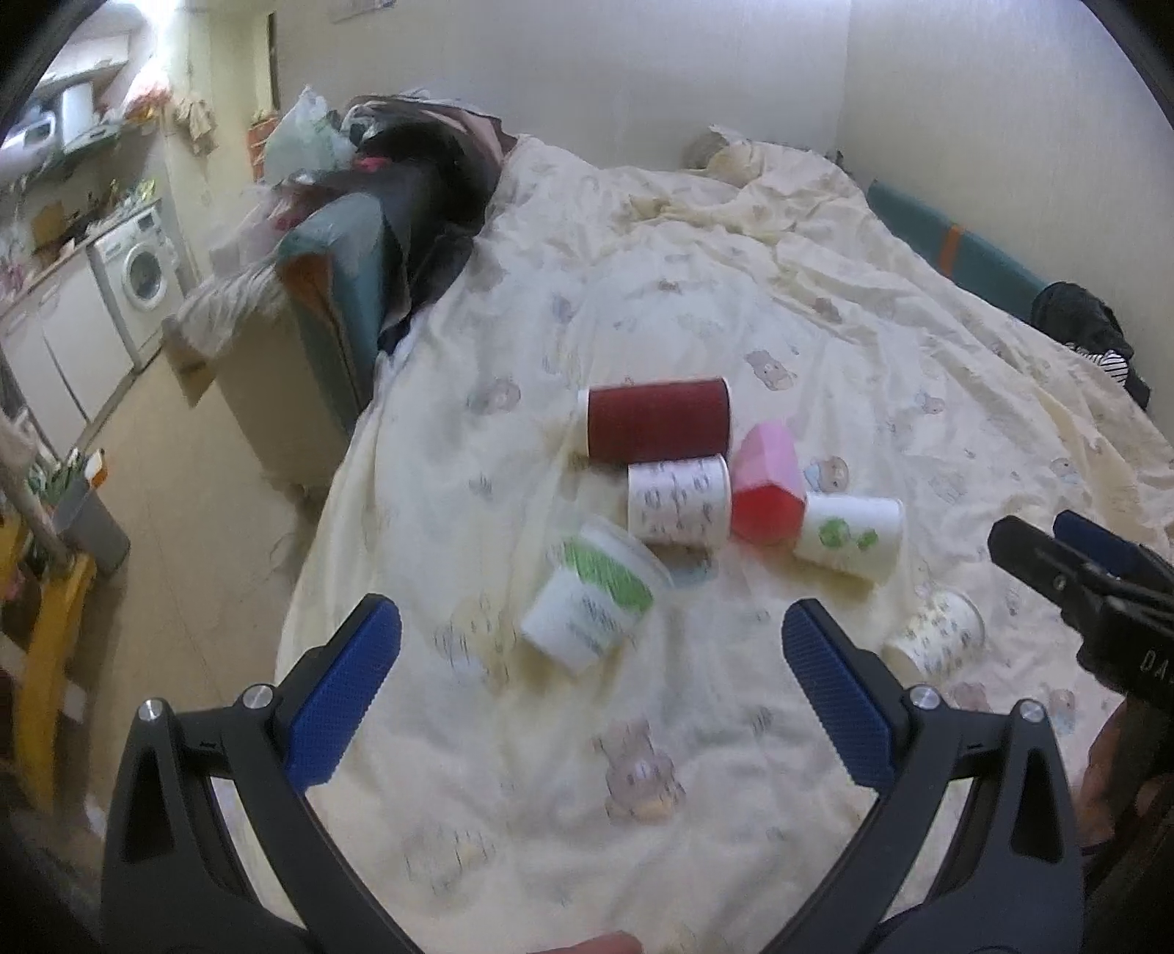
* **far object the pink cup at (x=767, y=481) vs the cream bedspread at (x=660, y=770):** pink cup
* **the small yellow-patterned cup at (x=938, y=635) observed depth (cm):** 23.5
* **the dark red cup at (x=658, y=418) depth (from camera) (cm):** 36.2
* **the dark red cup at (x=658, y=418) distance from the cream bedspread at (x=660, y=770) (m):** 0.261
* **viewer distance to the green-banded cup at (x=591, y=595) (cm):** 25.4
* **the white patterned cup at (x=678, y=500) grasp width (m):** 0.073
